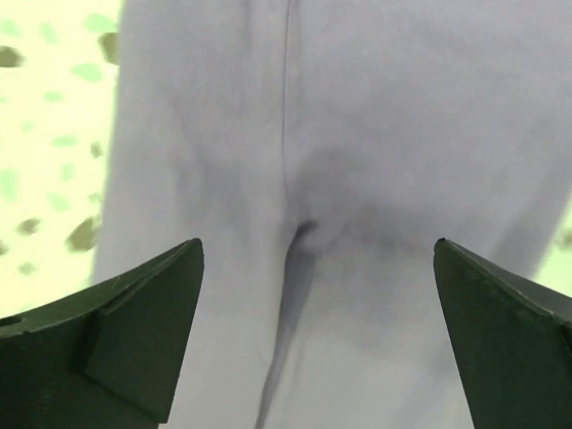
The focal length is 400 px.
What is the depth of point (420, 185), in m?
0.21
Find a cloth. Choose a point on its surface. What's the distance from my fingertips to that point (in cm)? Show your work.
Where the fingertips would meet: at (317, 248), depth: about 14.9 cm
Cloth: at (331, 112), depth: about 20.7 cm
Ahead = object depth - fingertip depth = 20.7 - 14.9 = 5.8 cm
Right of the fingertips: about 0.7 cm
Down from the fingertips: about -6.3 cm
Distance = sqrt(ahead^2 + right^2 + down^2) = sqrt(5.8^2 + 0.7^2 + (-6.3)^2) = 8.6 cm
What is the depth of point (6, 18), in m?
0.21
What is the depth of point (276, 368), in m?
0.24
